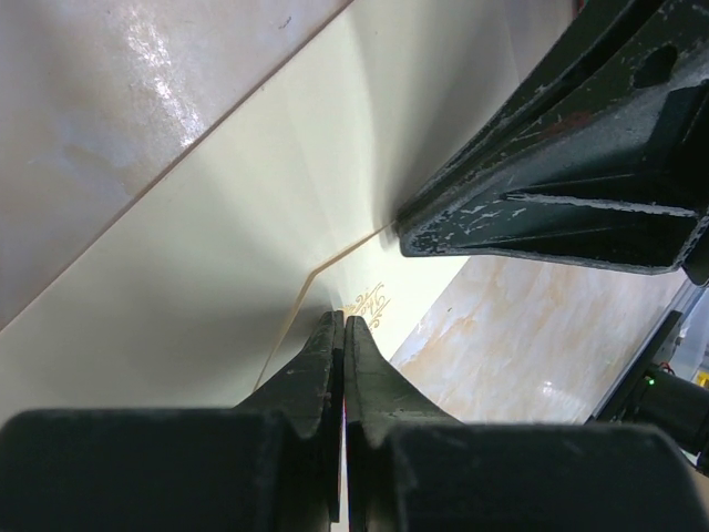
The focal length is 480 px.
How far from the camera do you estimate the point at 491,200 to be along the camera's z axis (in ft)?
0.448

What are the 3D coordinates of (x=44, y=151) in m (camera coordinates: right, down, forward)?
(-0.057, -0.021, 0.086)

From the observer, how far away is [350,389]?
3.47 inches

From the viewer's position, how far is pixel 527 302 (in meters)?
0.255

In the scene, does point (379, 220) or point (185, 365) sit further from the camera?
point (379, 220)

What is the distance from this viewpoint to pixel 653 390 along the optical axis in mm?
462

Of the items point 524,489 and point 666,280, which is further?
point 666,280

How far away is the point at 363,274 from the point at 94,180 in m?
0.086

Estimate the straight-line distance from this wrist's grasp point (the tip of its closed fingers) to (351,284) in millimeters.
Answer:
15

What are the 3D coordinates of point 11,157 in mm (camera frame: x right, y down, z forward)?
(-61, -19, 82)

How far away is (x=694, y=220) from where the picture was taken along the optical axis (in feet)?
0.417

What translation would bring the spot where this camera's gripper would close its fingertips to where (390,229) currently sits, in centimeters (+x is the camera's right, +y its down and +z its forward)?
(1.6, -3.1, 0.9)

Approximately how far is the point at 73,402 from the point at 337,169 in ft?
0.286

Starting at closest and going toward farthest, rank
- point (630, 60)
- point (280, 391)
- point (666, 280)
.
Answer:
point (280, 391) → point (630, 60) → point (666, 280)

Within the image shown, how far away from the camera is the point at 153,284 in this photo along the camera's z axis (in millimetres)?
108

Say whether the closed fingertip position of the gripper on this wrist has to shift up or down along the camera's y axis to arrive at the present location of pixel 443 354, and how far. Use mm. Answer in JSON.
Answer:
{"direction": "down", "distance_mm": 19}

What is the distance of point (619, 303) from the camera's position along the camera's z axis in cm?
37.4

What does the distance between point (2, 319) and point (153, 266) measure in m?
0.030

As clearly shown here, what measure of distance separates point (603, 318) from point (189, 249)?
0.334 meters

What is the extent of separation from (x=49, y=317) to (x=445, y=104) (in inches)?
5.02

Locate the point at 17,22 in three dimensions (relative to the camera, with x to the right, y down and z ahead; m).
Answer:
(-0.056, -0.040, 0.077)

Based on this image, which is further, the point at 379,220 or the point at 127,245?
the point at 379,220

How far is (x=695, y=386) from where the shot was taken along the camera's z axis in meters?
0.456

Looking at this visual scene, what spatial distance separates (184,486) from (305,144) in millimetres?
105

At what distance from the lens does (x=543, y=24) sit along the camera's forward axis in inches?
7.09

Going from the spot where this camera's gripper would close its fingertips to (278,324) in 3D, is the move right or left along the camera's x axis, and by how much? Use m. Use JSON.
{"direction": "left", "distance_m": 0.018}

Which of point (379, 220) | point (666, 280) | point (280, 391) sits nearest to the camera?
point (280, 391)
